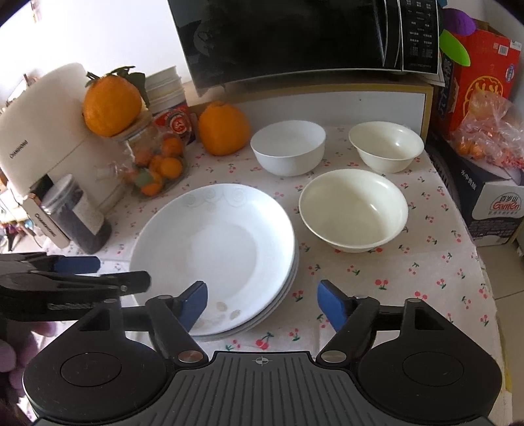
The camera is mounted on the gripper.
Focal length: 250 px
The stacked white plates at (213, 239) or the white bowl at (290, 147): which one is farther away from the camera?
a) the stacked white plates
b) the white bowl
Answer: b
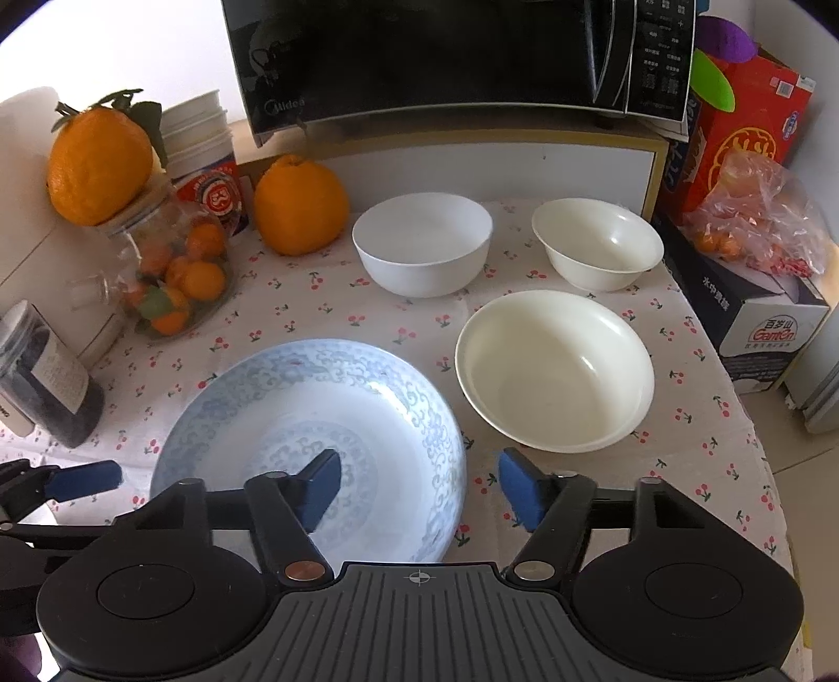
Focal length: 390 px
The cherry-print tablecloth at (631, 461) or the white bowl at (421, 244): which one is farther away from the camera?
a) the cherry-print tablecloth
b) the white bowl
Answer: b
